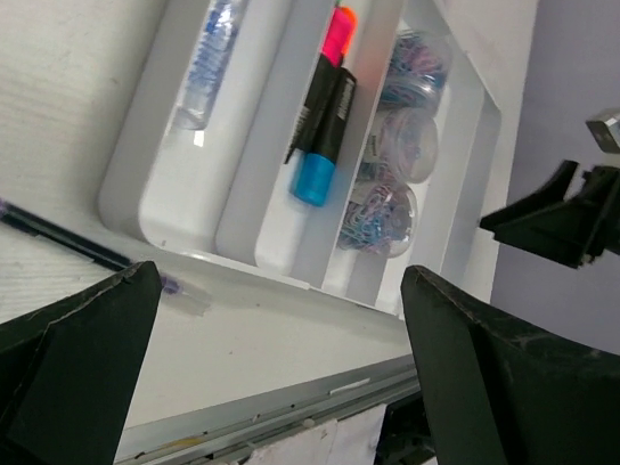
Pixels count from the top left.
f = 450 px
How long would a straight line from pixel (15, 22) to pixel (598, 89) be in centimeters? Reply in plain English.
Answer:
In the real scene, pixel (15, 22) and pixel (598, 89) are separated by 81.2 cm, point to point.
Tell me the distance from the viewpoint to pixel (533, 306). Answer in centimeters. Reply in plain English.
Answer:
The image puts pixel (533, 306) at a depth of 76.1 cm.
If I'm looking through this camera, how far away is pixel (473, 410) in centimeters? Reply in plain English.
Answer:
The depth of pixel (473, 410) is 9.1 cm.
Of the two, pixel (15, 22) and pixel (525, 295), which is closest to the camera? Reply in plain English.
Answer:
Looking at pixel (15, 22) and pixel (525, 295), what sits nearer the lens is pixel (15, 22).
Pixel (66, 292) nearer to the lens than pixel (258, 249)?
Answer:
yes
